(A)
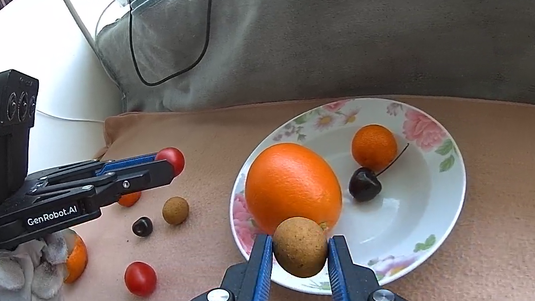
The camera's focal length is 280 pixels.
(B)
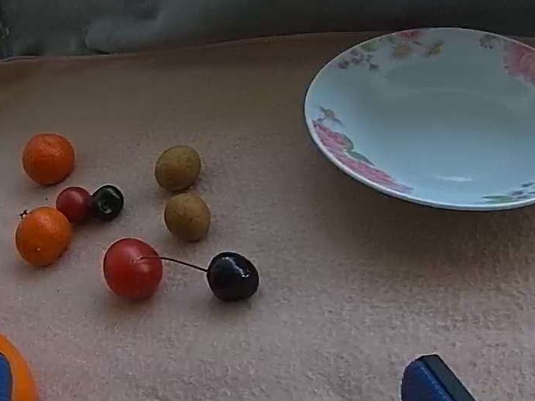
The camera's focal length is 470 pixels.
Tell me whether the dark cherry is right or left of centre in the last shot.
Left.
